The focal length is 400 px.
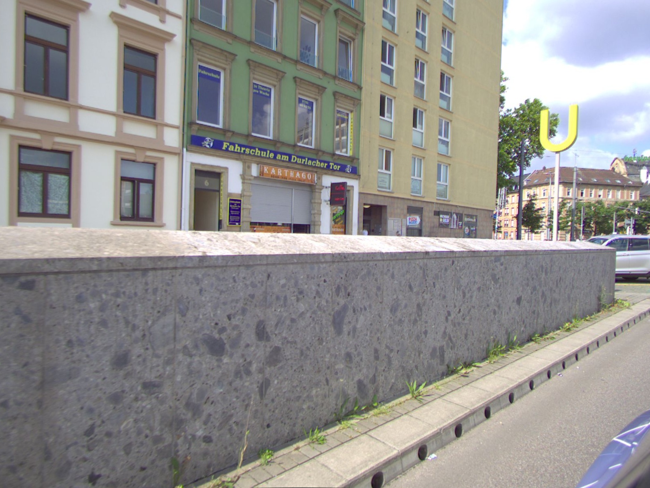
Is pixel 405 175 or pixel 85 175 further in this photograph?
pixel 405 175

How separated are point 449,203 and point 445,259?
23.2m

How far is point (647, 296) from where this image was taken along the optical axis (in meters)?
10.2

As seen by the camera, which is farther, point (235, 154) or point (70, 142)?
point (235, 154)

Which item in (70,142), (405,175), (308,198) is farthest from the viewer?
(405,175)

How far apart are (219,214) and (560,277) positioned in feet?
37.6

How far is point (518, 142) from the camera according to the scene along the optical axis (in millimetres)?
44944

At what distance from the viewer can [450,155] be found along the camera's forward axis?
84.7ft

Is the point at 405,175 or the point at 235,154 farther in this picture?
the point at 405,175

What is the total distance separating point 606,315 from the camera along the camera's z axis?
7.67 metres

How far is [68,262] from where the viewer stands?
1.77 metres

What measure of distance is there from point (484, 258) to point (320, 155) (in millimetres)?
14225

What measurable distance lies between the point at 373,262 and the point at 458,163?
2516 cm

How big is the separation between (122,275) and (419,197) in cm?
2265

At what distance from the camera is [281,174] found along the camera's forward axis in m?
16.4

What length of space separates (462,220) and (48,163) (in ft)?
77.1

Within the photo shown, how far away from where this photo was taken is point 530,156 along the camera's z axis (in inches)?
1896

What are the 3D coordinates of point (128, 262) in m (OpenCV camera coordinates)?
(-0.97, 0.09, 1.94)

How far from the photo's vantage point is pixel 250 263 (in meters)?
2.45

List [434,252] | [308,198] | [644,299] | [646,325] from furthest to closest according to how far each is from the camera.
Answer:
1. [308,198]
2. [644,299]
3. [646,325]
4. [434,252]

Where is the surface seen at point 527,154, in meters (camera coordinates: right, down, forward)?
(23.55, -10.01, 48.44)

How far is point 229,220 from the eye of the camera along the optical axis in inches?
590

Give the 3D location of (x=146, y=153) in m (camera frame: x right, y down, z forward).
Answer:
(-5.78, -2.82, 12.76)
